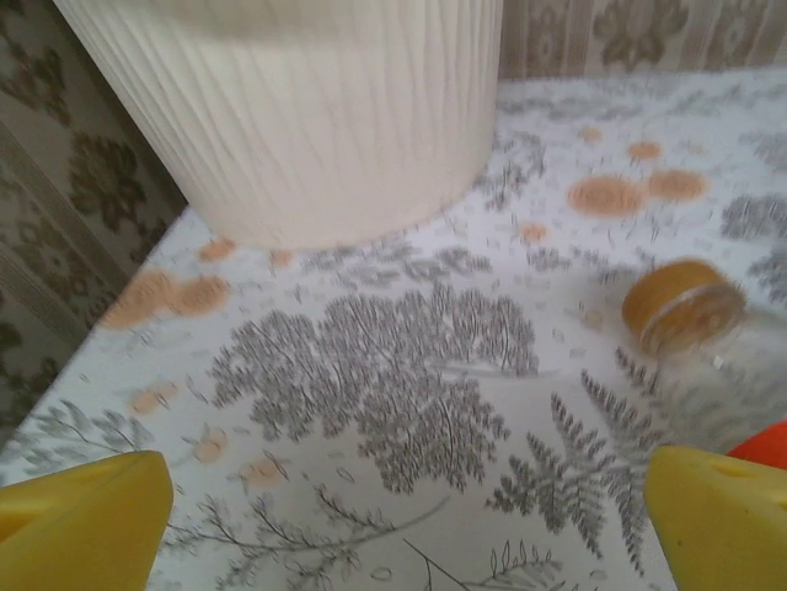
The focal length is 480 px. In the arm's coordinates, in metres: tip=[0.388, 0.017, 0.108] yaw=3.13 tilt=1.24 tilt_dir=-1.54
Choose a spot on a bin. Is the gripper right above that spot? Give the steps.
Bin: pixel (308, 111)
Going straight down, the gripper lands: below the picture
Gap right in the picture: about -0.039 m
Gap up in the picture: about 0.164 m
Picture right, in the arm's axes = (cos(yaw), sin(yaw)) = (cos(3.13), sin(3.13)) = (-1.000, 0.012)
Picture up, in the arm's axes = (-sin(yaw), cos(yaw)) = (-0.012, -1.000)
Move = gap right * picture right + gap up * picture up = -0.039 * (-1.000, 0.012) + 0.164 * (-0.012, -1.000) = (0.037, -0.164) m
Goal = tip + move = (0.388, 0.017) + (0.037, -0.164) = (0.425, -0.147) m
Length of the move = sqrt(0.037^2 + (-0.164)^2) = 0.168 m
Lined up (within 0.02 m)? 0.168 >= 0.02, so no
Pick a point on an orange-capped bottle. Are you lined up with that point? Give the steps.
Orange-capped bottle: pixel (684, 301)
Going straight down, the gripper lands: below the picture
Gap right in the picture: about 0.098 m
Gap up in the picture: about 0.079 m
Picture right, in the arm's axes = (cos(yaw), sin(yaw)) = (cos(3.13), sin(3.13)) = (-1.000, 0.012)
Picture up, in the arm's axes = (-sin(yaw), cos(yaw)) = (-0.012, -1.000)
Move = gap right * picture right + gap up * picture up = 0.098 * (-1.000, 0.012) + 0.079 * (-0.012, -1.000) = (-0.099, -0.078) m
Goal = tip + move = (0.388, 0.017) + (-0.099, -0.078) = (0.289, -0.061) m
Length of the move = sqrt((-0.099)^2 + (-0.078)^2) = 0.126 m
Lined up (within 0.02 m)? 0.126 >= 0.02, so no
